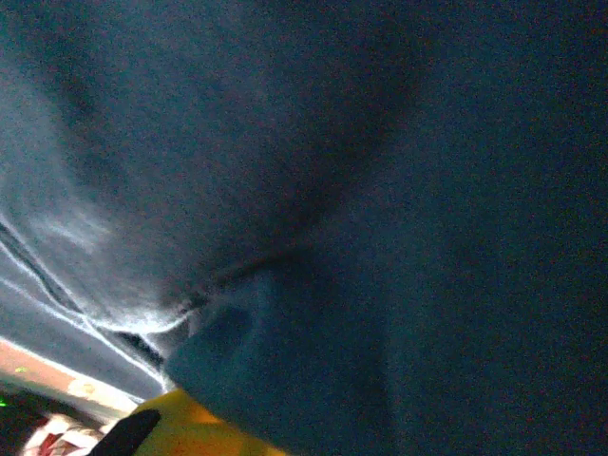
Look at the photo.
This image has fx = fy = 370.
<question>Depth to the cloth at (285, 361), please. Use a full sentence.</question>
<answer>Measured from the camera, the cloth at (285, 361) is 8.0 centimetres away.</answer>
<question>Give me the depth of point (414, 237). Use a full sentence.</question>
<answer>The distance between the lens and point (414, 237) is 7.1 centimetres.</answer>
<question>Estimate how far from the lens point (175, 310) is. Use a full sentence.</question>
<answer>Along the camera's viewing axis, point (175, 310) is 11.4 centimetres out.</answer>
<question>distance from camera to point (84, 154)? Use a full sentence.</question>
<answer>From where the picture was taken, point (84, 154) is about 9.1 centimetres away.</answer>
